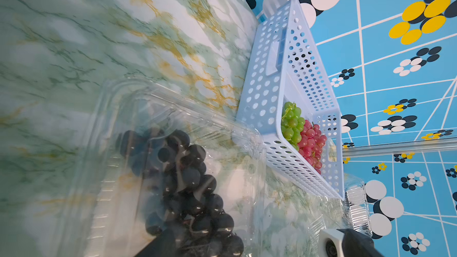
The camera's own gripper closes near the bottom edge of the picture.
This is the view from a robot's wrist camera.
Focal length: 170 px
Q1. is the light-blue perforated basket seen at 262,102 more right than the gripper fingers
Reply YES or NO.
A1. YES

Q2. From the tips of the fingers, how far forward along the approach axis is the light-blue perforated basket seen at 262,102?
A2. 158 mm

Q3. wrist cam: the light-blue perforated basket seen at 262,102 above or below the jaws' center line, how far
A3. up 28 mm

